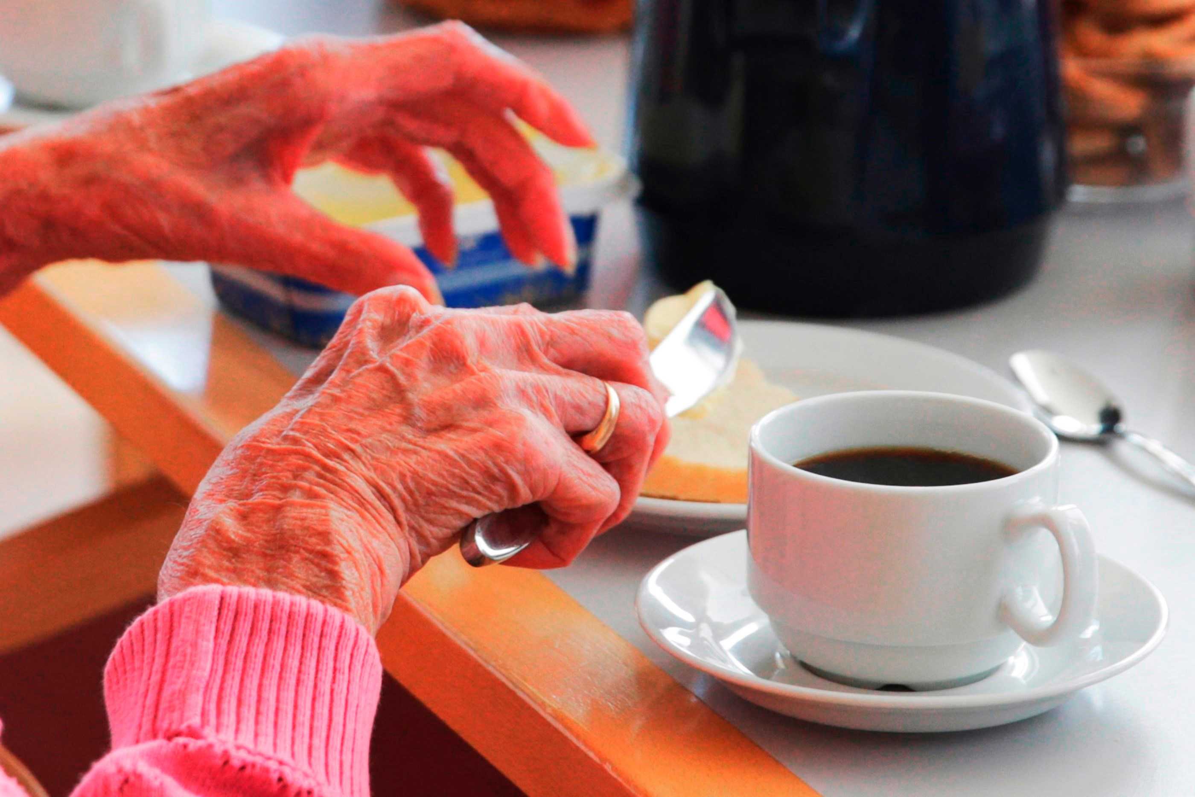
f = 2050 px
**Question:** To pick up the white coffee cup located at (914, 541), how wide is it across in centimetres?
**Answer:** I'd put it at 8.1 centimetres.

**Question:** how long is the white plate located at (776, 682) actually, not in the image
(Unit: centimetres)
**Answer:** About 14.4 centimetres.

